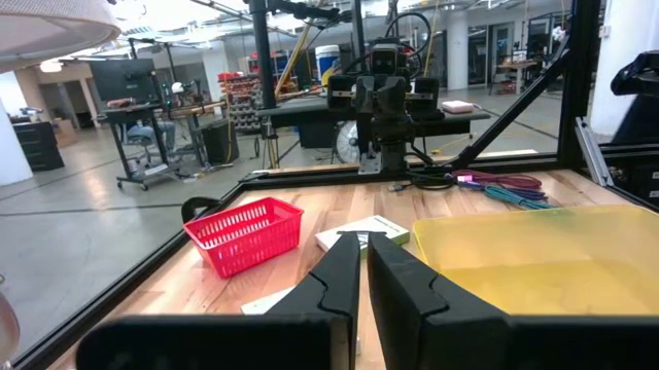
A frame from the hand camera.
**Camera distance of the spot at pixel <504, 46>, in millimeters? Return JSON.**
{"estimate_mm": 4021}

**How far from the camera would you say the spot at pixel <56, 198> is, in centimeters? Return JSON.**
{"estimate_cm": 306.4}

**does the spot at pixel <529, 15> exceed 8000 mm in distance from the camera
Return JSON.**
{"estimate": false}

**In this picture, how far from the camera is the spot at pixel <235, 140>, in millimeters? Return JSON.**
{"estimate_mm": 3762}

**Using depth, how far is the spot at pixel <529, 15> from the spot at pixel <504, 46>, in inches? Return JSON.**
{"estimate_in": 20.4}

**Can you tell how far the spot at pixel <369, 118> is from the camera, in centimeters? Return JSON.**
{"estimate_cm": 80.0}

